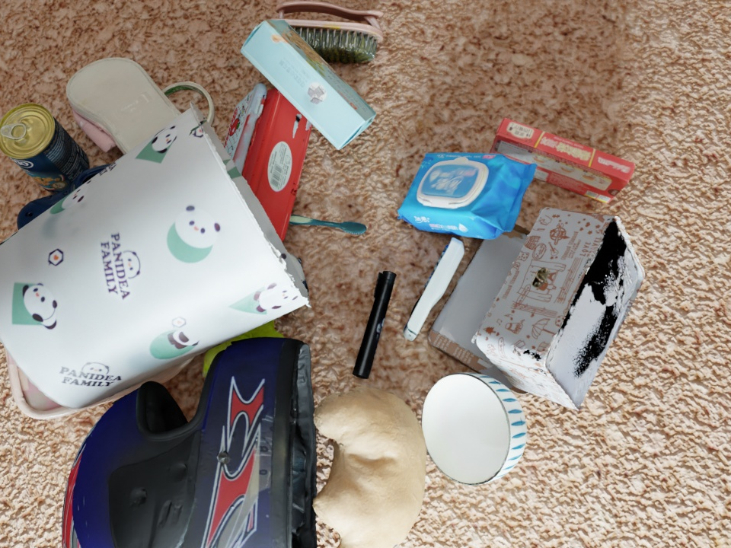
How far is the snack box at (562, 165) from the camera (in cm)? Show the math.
Edge pixels: (495, 138), (626, 185)
True span ≈ 16.3 cm
Apparent span = √((626 − 495)² + (185 − 138)²) = 139 px
Focal length ≈ 700 px
Depth = focal length × true span ÷ apparent span = 700 × 16.3 ÷ 139 = 82.1 cm
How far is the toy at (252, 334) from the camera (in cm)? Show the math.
Edge pixels: (202, 375), (282, 334)
True span ≈ 10.8 cm
Apparent span = √((282 − 202)² + (375 − 334)²) = 90 px
Depth = focal length × true span ÷ apparent span = 700 × 10.8 ÷ 90 = 84.0 cm
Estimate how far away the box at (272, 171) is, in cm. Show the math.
Edge pixels: (258, 84), (283, 239)
True span ≈ 19.8 cm
Apparent span = √((283 − 258)² + (239 − 84)²) = 157 px
Depth = focal length × true span ÷ apparent span = 700 × 19.8 ÷ 157 = 88.3 cm
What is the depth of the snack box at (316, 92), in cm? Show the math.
Edge pixels: (254, 28), (359, 134)
True span ≈ 18.3 cm
Apparent span = √((359 − 254)² + (134 − 28)²) = 149 px
Depth = focal length × true span ÷ apparent span = 700 × 18.3 ÷ 149 = 86.0 cm
